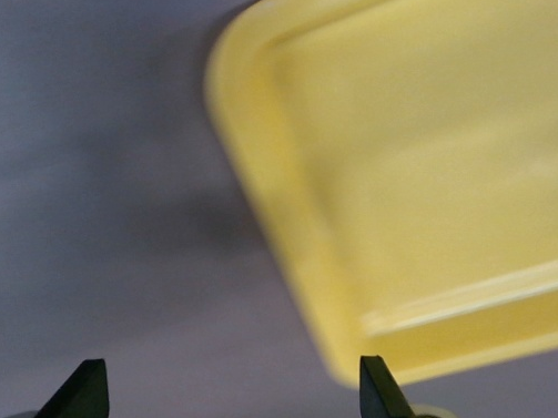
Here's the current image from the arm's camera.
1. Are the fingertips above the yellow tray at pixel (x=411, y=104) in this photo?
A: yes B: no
B
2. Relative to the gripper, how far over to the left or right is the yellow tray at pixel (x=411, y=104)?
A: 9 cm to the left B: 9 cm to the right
B
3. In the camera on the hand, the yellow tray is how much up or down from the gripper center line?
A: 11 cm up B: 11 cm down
A
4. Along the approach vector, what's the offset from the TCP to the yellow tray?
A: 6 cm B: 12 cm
A
